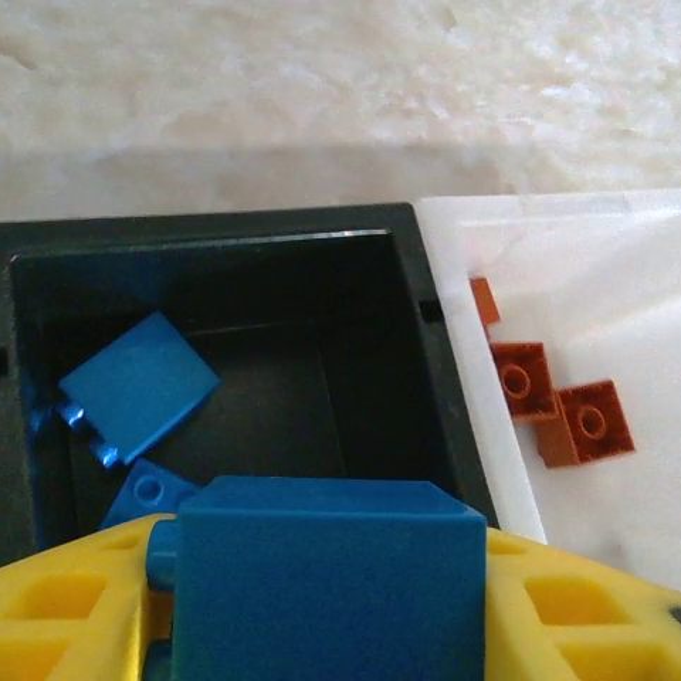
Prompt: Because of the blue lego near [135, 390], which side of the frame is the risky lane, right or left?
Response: left

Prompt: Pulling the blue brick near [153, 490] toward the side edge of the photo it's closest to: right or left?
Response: left

